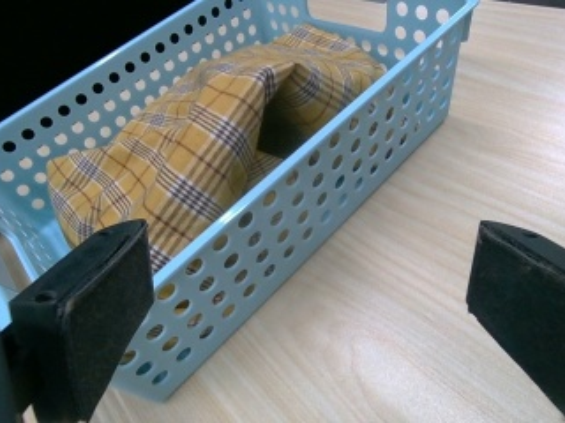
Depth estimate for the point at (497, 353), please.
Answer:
Approximately 18.0 centimeters.
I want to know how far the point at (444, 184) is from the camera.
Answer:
Approximately 24.6 centimeters.
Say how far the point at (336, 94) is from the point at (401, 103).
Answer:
Approximately 4.3 centimeters.
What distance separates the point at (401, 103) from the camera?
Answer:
Approximately 21.8 centimeters.
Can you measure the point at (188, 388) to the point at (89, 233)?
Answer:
Approximately 10.5 centimeters.
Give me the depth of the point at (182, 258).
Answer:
Approximately 14.8 centimeters.
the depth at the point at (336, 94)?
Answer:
Approximately 20.0 centimeters.
